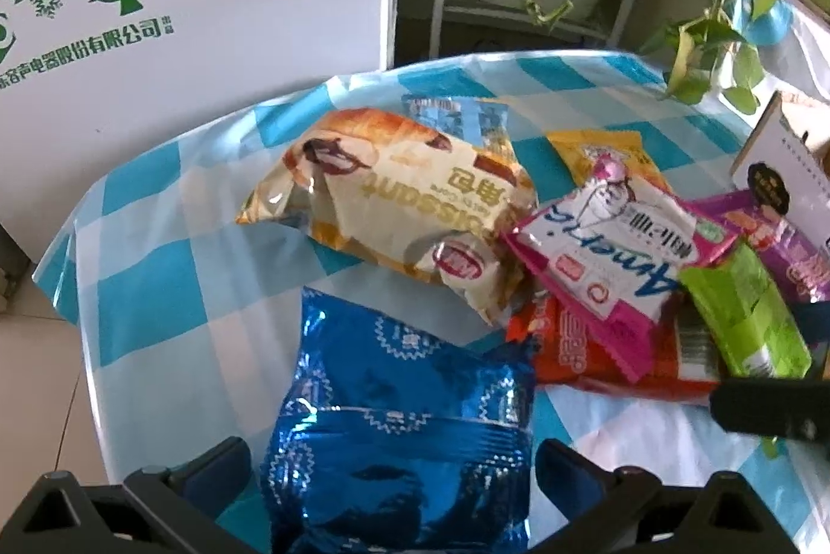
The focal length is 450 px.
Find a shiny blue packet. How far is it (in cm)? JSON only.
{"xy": [399, 443], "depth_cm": 10.9}
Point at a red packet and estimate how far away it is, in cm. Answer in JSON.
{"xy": [573, 347], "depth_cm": 14.5}
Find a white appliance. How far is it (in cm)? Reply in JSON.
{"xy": [158, 20], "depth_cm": 22.9}
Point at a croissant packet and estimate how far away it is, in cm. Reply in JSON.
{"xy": [393, 208], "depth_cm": 16.1}
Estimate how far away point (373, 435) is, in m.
0.110
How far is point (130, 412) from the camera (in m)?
0.161
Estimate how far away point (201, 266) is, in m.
0.197
